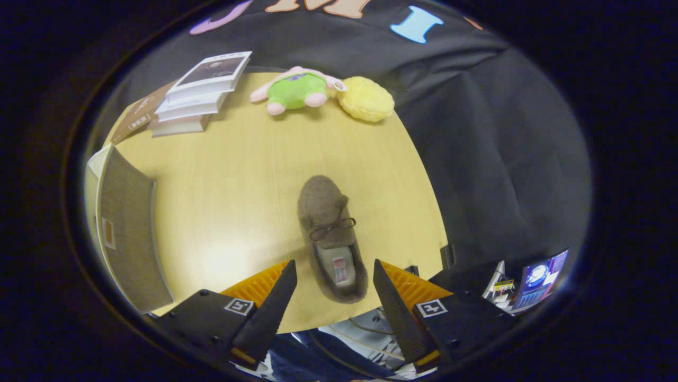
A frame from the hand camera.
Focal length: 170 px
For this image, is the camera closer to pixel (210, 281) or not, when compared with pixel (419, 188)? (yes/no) yes
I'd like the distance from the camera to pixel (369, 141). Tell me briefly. I'd say 0.423 meters.
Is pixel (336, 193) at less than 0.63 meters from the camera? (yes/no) yes
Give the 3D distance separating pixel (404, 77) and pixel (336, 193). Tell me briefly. 0.753 meters or so.
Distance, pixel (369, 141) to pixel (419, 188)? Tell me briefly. I get 0.193 meters.
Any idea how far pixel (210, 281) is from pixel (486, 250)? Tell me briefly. ~1.118 meters
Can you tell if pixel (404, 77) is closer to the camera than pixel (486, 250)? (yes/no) yes
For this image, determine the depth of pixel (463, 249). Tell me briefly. Somewhere near 0.791 meters.
